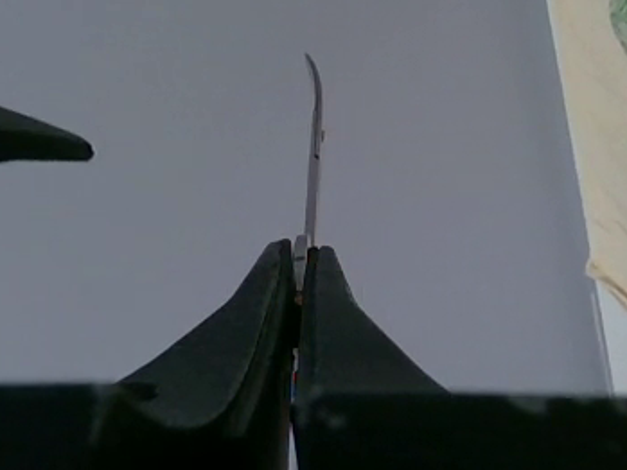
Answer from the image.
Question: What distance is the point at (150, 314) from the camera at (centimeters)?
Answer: 69.1

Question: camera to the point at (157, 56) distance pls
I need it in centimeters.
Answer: 59.5

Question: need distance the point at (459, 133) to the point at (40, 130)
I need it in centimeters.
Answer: 46.4

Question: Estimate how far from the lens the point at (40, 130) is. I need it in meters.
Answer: 0.233

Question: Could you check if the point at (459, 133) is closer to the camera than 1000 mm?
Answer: yes

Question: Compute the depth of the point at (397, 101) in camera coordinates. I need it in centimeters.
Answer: 62.1

